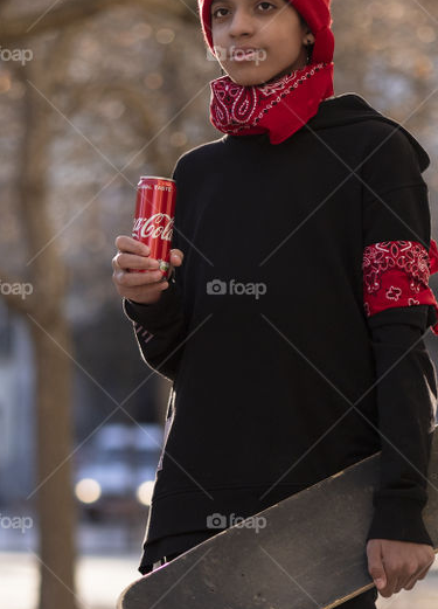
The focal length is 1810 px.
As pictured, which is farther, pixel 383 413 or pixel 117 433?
pixel 117 433

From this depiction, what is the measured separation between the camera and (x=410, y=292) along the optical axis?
3.60m

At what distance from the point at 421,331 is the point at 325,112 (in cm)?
53

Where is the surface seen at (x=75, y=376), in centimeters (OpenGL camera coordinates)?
(-402, -202, -5070)

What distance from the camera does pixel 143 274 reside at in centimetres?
353

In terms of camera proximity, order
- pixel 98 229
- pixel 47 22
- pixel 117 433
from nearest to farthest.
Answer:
pixel 47 22 → pixel 98 229 → pixel 117 433

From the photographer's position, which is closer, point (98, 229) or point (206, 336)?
point (206, 336)

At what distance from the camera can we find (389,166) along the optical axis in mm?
3675

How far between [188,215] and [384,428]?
0.64 metres

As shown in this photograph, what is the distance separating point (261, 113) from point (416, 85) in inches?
444

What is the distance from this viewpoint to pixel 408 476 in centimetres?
347

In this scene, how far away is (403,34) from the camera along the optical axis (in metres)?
16.9

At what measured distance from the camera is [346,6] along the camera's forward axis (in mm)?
15008

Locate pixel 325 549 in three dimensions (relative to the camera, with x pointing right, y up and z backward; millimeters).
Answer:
(206, -474, -3492)

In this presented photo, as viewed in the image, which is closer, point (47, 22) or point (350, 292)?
point (350, 292)

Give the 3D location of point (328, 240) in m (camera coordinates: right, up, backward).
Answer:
(0.22, 0.13, -3.67)

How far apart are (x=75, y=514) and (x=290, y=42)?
9226 millimetres

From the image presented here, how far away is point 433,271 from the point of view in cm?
383

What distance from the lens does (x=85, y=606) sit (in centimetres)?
1806

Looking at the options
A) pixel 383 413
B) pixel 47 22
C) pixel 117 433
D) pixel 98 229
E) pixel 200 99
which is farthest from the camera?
pixel 117 433

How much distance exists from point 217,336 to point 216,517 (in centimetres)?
37

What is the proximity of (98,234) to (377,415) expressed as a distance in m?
21.8

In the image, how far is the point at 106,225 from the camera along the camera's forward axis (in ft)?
97.0
